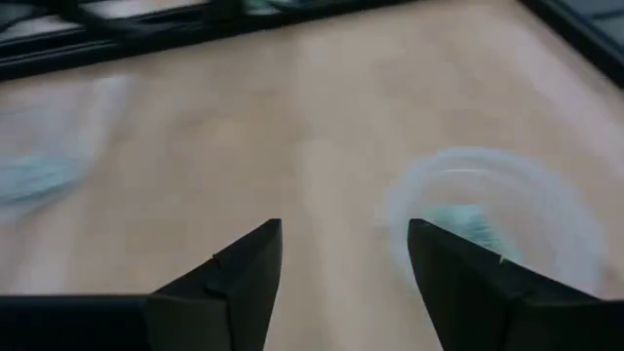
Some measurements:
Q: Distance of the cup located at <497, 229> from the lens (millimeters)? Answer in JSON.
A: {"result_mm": 211}
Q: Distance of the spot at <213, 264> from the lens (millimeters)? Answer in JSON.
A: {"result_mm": 71}
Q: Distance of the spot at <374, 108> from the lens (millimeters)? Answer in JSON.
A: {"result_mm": 289}
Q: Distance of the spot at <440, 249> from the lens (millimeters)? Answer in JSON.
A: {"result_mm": 83}
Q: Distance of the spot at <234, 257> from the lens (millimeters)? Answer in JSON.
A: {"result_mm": 74}
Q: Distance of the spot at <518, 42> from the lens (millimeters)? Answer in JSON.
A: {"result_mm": 318}
